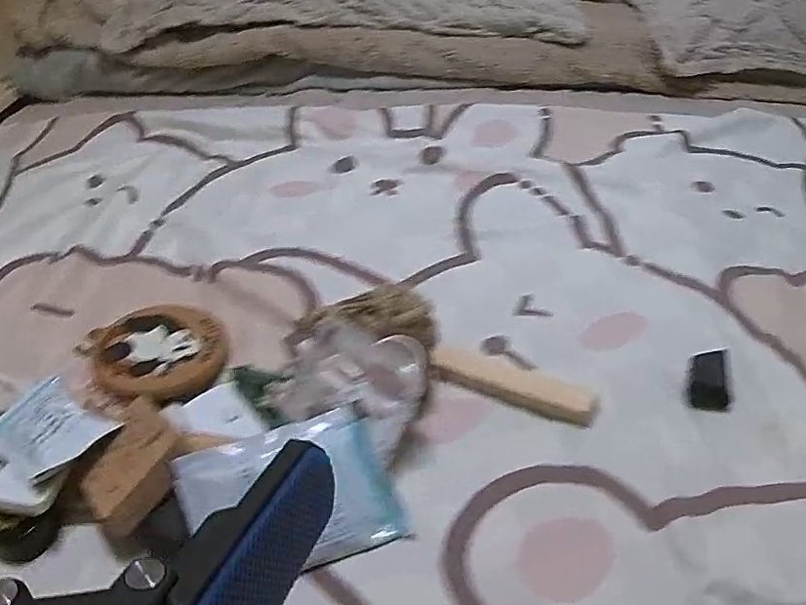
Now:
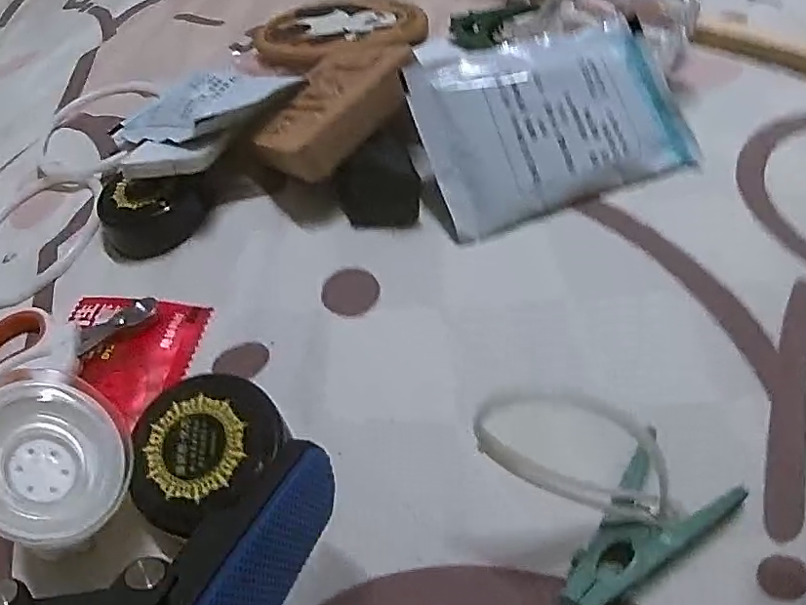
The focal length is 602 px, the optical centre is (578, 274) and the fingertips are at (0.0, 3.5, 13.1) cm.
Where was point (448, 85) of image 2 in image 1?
[205, 472]
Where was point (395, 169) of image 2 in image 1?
[174, 537]
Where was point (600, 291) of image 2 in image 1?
out of view
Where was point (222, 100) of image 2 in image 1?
[56, 444]
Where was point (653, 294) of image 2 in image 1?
out of view
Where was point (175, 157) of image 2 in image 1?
[23, 501]
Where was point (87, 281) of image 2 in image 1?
out of view
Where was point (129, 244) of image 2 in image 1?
[2, 550]
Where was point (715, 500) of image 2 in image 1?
out of view
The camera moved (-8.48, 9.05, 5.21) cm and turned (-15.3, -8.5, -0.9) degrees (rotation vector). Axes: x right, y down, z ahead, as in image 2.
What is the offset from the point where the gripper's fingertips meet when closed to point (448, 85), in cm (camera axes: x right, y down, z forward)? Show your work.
Match in image 1: (205, 472)
Lens distortion: too large to triangulate
Depth by eye ~ 20.1 cm
Right of the camera ~ -4.6 cm
Down from the camera ~ -6.7 cm
From the fingertips = (right, down, depth) - fingertips = (-4.6, -6.7, 20.1) - (0.0, 3.5, 13.1) = (-4.6, -10.2, 7.0) cm
Between the fingers? no
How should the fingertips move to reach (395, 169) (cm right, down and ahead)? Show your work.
Match in image 1: (174, 537)
Lens distortion: too large to triangulate
Depth by eye ~ 19.8 cm
Right of the camera ~ -6.3 cm
Down from the camera ~ -3.6 cm
From the fingertips = (right, down, depth) - fingertips = (-6.3, -3.6, 19.8) - (0.0, 3.5, 13.1) = (-6.3, -7.1, 6.7) cm
Between the fingers? no
